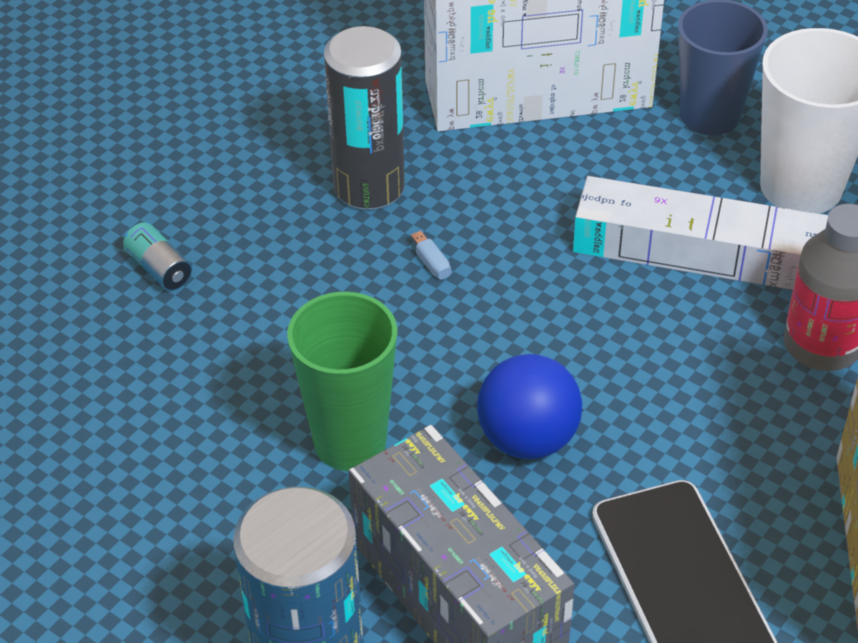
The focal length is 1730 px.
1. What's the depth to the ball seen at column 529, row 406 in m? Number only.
1.07
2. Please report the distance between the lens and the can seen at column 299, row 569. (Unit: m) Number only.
0.91
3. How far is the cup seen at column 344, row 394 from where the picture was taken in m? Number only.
1.04
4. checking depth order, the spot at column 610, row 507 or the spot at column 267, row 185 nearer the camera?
spot at column 610, row 507
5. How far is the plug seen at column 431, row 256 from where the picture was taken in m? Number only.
1.22
